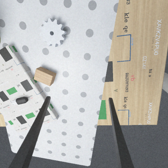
<question>Distance of the plug located at (20,100) from the lens (cm)? Round it. Return JSON.</question>
<answer>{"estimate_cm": 28}</answer>
<question>Is the spot at (157,164) nearer to the point the photo was taken from than the block located at (45,76)? Return JSON.</question>
<answer>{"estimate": false}</answer>
<question>the depth at the book located at (11,85) (cm)? Round it. Return JSON.</question>
<answer>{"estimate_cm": 29}</answer>
<question>I want to know how far the gear located at (49,33) is from the plug located at (20,100). (Unit: cm) Round it. Return JSON.</question>
<answer>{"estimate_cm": 18}</answer>
<question>From where this photo was taken, how far away is the gear located at (49,33) (cm)? Round it. Return JSON.</question>
<answer>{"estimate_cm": 23}</answer>
<question>Identify the one closer to the camera: the spot at (61,127) or the spot at (109,63). Return JSON.</question>
<answer>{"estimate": "spot at (109,63)"}</answer>
<question>What is the distance between the camera and the spot at (96,84) (cm)? Round it. Return JSON.</question>
<answer>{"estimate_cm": 27}</answer>
<question>Which has the larger distance to the camera, the spot at (123,34) or the spot at (131,93)? Return JSON.</question>
<answer>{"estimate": "spot at (131,93)"}</answer>
